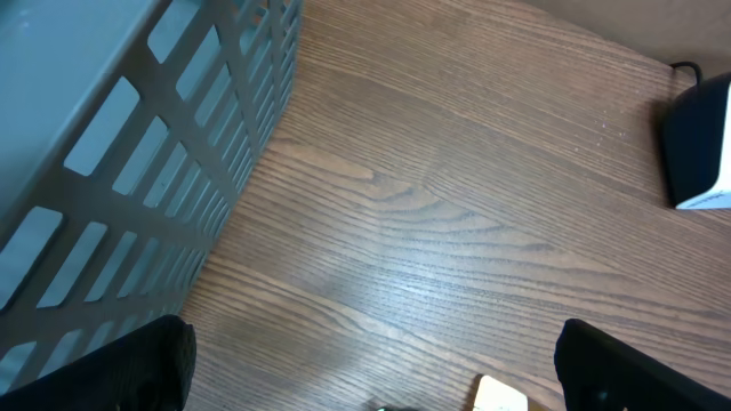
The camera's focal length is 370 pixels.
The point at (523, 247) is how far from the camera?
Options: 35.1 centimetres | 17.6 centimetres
35.1 centimetres
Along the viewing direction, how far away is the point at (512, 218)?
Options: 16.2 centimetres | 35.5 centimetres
35.5 centimetres
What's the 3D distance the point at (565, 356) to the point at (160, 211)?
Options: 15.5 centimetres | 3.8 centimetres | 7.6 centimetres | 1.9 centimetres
15.5 centimetres
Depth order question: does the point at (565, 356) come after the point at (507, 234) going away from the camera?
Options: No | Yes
No
